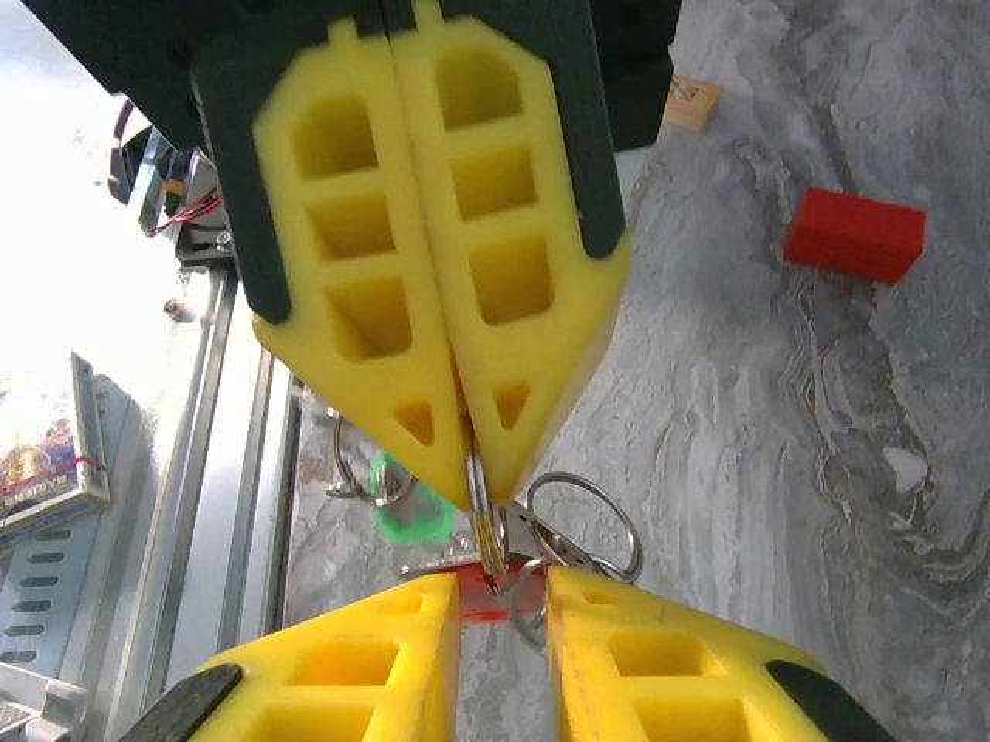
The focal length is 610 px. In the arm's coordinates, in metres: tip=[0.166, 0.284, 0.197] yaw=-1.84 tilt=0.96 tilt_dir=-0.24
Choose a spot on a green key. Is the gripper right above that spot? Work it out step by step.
Green key: at (406, 515)
Going straight down, the gripper lands at: (520, 673)
Gap right in the image ≈ -0.053 m
Gap up in the image ≈ 0.067 m
Image right, in the arm's axes = (cos(yaw), sin(yaw)) = (cos(-1.84), sin(-1.84)) = (-0.266, -0.964)
Image up, in the arm's axes = (-sin(yaw), cos(yaw)) = (0.964, -0.266)
Move = gap right × image right + gap up × image up = -0.053 × (-0.266, -0.964) + 0.067 × (0.964, -0.266) = (0.079, 0.033) m
Target = tip + move = (0.166, 0.284) + (0.079, 0.033) = (0.245, 0.317) m
Length of the move = √(0.079² + 0.033²) = 0.086 m
Lined up (within 0.02 m)? 0.086 ≥ 0.02, so no
